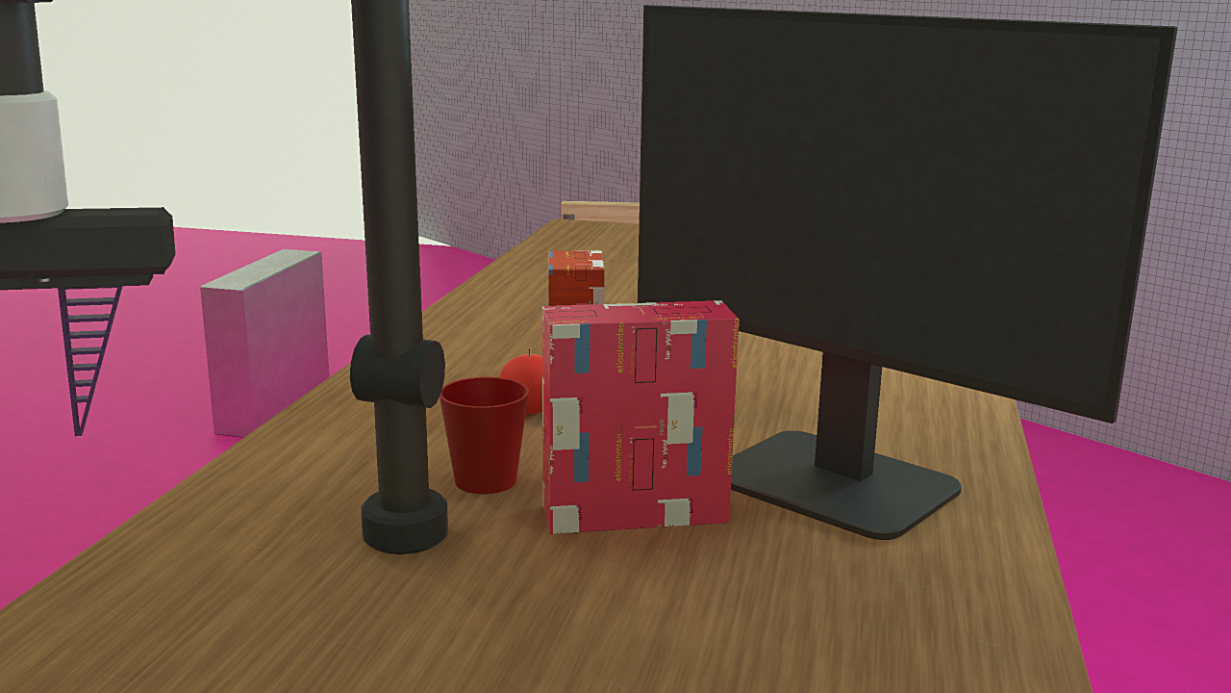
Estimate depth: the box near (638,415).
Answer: 108.0 cm
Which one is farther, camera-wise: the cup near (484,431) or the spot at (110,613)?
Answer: The cup near (484,431)
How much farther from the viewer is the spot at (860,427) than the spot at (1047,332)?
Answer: 16.1 cm
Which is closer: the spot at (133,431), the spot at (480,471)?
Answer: The spot at (480,471)
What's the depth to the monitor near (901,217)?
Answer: 109.5 cm
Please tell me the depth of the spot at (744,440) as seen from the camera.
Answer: 133.0 cm
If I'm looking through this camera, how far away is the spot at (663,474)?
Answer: 110.2 cm
